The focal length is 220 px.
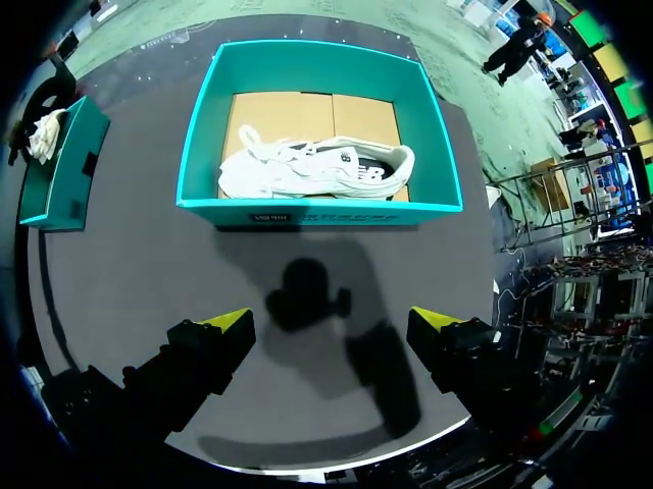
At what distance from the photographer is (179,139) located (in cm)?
32.7

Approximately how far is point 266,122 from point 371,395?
579 mm

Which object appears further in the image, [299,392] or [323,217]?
[299,392]

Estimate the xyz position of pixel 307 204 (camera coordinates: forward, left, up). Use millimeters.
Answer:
(224, 25, 32)

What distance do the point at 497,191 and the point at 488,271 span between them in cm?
70.5

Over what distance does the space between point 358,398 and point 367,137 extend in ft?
1.733

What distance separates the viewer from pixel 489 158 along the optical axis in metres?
1.489

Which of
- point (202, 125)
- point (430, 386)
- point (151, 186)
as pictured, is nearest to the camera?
point (202, 125)

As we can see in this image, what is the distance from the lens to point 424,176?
0.345 meters

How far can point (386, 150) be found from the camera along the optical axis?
0.971ft

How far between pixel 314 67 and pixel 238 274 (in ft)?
1.302

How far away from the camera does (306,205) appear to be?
22.6 cm

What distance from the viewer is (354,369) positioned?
34.7 cm

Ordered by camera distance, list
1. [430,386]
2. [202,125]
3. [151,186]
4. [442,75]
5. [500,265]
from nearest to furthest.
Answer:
[202,125], [151,186], [430,386], [500,265], [442,75]

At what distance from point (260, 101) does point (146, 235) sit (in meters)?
0.347

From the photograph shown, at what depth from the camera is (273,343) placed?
1.070 feet

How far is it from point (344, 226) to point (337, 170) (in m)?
0.128

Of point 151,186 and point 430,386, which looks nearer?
point 151,186

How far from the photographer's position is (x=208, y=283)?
0.316m

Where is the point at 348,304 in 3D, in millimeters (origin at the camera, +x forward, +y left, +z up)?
(359, -29, -119)

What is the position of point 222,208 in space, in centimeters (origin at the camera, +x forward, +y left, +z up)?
(21.6, 11.9, 3.0)

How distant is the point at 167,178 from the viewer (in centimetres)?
31.7

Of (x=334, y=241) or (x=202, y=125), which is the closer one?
(x=202, y=125)
